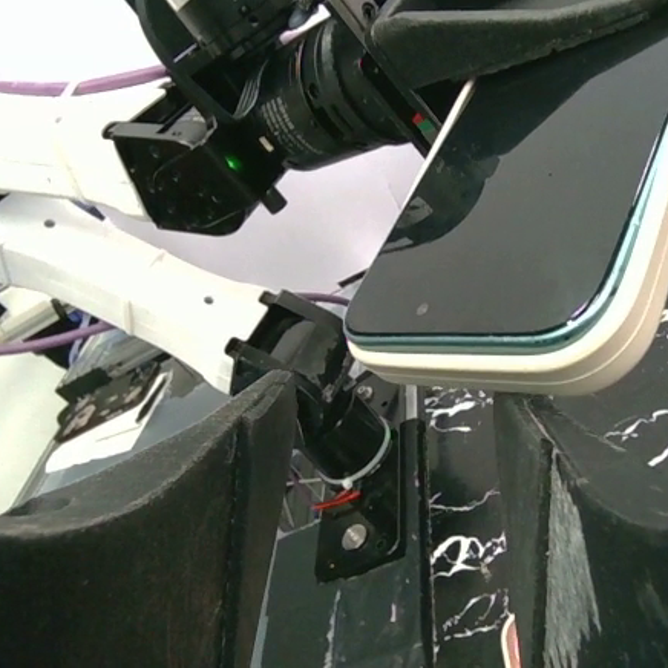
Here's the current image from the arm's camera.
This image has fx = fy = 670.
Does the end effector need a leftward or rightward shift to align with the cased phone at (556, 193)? right
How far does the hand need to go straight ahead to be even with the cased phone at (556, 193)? about 1.7 centimeters
